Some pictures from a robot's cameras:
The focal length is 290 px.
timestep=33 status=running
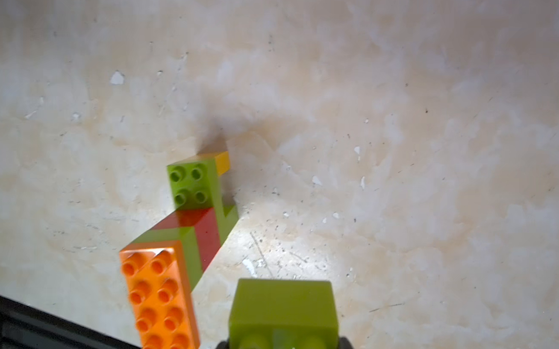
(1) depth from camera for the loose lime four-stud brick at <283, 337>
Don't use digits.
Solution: Eight centimetres
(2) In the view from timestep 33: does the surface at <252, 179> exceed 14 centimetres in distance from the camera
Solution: Yes
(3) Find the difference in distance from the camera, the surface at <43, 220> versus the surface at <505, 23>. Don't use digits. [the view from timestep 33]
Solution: Seven centimetres
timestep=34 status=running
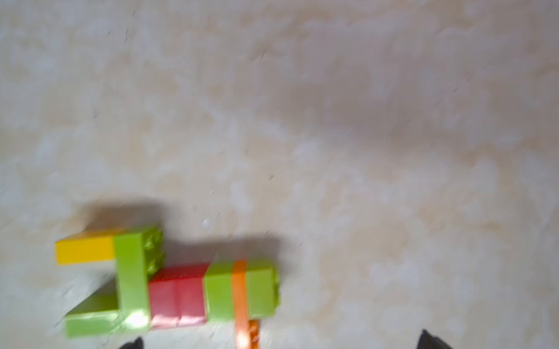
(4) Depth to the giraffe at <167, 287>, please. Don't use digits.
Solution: Twenty centimetres
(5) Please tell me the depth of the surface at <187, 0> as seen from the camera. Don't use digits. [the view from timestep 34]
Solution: Twenty-three centimetres
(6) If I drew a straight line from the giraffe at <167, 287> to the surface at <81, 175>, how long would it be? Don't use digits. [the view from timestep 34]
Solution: Eleven centimetres
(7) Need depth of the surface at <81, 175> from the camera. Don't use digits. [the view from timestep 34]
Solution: Twenty-two centimetres
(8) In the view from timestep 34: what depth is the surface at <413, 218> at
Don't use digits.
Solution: Twenty-four centimetres
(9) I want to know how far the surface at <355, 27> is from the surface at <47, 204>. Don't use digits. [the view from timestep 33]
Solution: Thirty-three centimetres
